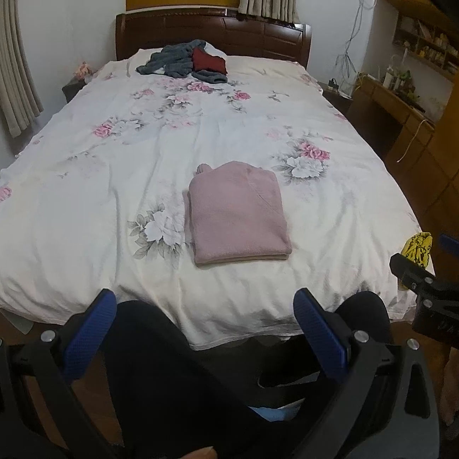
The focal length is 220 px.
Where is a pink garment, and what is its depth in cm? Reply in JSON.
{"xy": [238, 220], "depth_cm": 54.3}
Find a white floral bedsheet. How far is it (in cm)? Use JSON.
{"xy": [87, 212], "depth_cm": 51.9}
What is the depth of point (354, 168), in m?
0.707
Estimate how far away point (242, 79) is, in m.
1.213
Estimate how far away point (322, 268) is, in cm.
48.3
